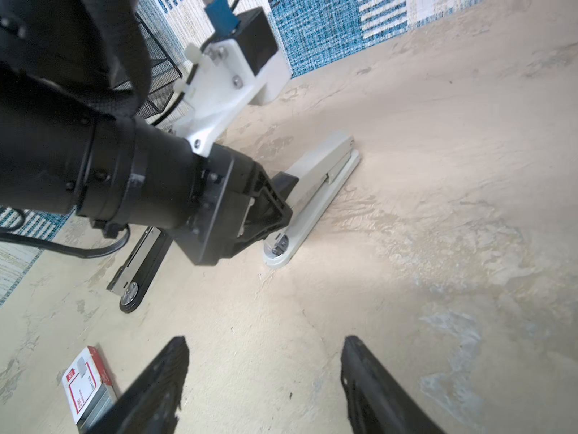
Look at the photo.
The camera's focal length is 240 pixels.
Going straight to the black stapler at (139, 263) from the light grey stapler at (323, 180), does the wrist move toward the image's left or right side? -> left
After turning this image a quarter turn counterclockwise, is the light grey stapler at (323, 180) below or above the black stapler at (139, 263)? -> above
Reading the image line by line, starting at the top like a page of text, which of the black stapler at (139, 263) or the light grey stapler at (323, 180) comes later? -> the black stapler
